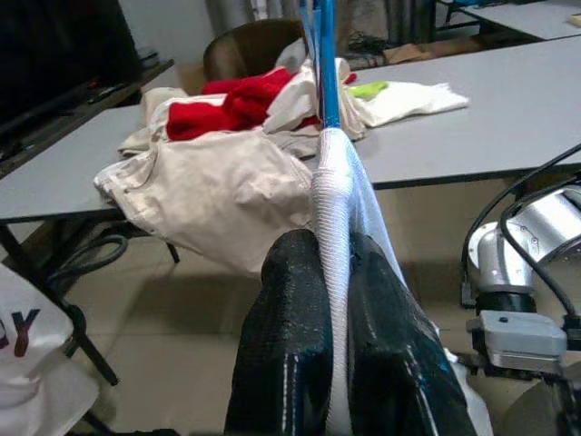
1. how far away is the surface at [321, 255] from the camera in this shot
Tell me briefly.
Maybe 7 centimetres.
2. How far is the surface at [355, 420] located from the surface at [339, 181]? Answer in a sentence.
The distance is about 5 centimetres.
3. Next, the distance between the surface at [90, 348] and the surface at [400, 169]. Tell me briefly.
Straight line: 103 centimetres.
4. Which object has the greater depth, the surface at [373, 115] or the surface at [400, 169]? Answer in a sentence.
It would be the surface at [373, 115].
5. What distance separates the surface at [90, 348] from the camera? Tell me briefly.
109 centimetres.
